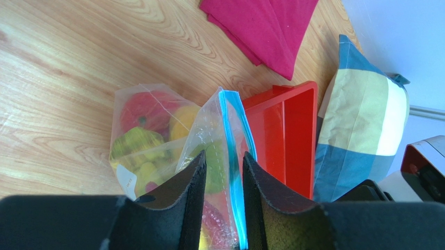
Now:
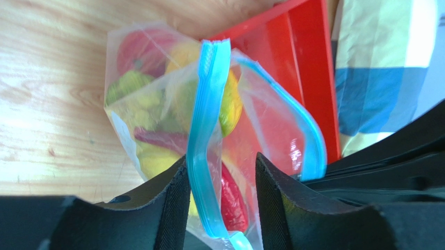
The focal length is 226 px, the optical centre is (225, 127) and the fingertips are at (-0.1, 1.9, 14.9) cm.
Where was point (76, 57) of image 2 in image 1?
[88, 119]
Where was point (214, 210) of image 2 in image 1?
out of view
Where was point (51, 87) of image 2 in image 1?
[58, 144]
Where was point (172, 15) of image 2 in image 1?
[182, 88]
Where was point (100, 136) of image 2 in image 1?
[91, 189]
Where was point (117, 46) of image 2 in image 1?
[124, 103]
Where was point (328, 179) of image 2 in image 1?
out of view
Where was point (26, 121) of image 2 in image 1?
[26, 173]
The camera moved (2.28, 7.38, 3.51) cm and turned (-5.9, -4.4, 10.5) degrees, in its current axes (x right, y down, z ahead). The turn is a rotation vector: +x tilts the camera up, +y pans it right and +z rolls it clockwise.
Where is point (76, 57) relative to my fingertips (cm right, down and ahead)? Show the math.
Same point in image 1: (88, 119)
Lens distortion: small
Corrected for the turn = (88, 119) rotated by (5.9, 4.4, -10.5) degrees = (109, 119)
Shift in y = 119 - 57 = 62 px
Pixels from centre = 119 - 127 = -8 px
Depth = (focal length * move down - pixels from centre * move ahead) / shift = (226 * 7.38 - (-8) * 3.51) / 62 = (1667.88 - (-28.08)) / 62 = 1695.96 / 62 = 27.4 cm
Right of the camera: about -18.3 cm
Down from the camera: about -8.5 cm
From the fingertips = (right, down, depth) - fingertips = (-18.3, -8.5, 27.4) - (-0.1, 1.9, 14.9) = (-18.2, -10.4, 12.5) cm
Between the fingers? no
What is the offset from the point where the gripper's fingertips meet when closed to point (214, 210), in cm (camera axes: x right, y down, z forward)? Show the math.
Same point in image 1: out of view, so can't triangulate
Depth: about 13.0 cm
Right of the camera = (x - centre x) * depth / focal length = (214 - 225) * 13.0 / 226 = -0.6 cm
Down from the camera = (y - centre y) * depth / focal length = (210 - 127) * 13.0 / 226 = 4.8 cm
From the fingertips = (right, down, depth) - fingertips = (-0.6, 4.8, 13.0) - (-0.1, 1.9, 14.9) = (-0.5, 2.9, -1.9) cm
Between the fingers? maybe
